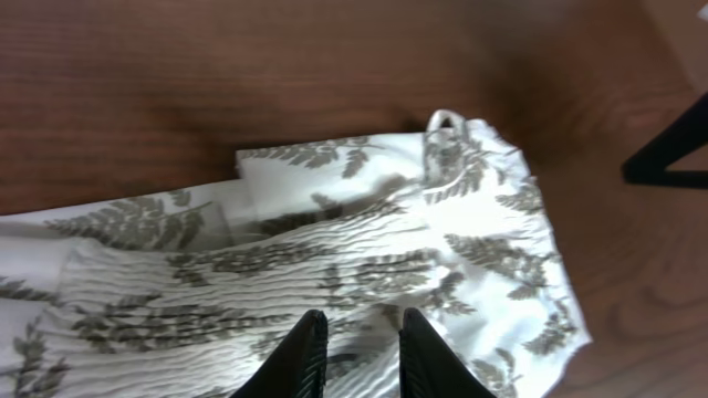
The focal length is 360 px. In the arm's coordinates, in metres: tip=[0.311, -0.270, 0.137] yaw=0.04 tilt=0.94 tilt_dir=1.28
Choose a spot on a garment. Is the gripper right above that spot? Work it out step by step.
Garment: at (370, 226)
Going straight down, the gripper lands at: (268, 340)
Offset right in the picture ≈ 0.053 m
Offset up in the picture ≈ 0.068 m
Picture right, in the arm's axes = (cos(yaw), sin(yaw)) = (cos(0.04), sin(0.04)) = (0.999, 0.040)
Picture up, in the arm's axes = (-sin(yaw), cos(yaw)) = (-0.040, 0.999)
Move = offset right · picture right + offset up · picture up = 0.053 · (0.999, 0.040) + 0.068 · (-0.040, 0.999) = (0.050, 0.070) m
New position = tip + move = (0.311, -0.270) + (0.050, 0.070) = (0.361, -0.200) m
Distance to move = √(0.050² + 0.070²) = 0.086 m
Lined up (within 0.02 m)? 0.086 ≥ 0.02, so no
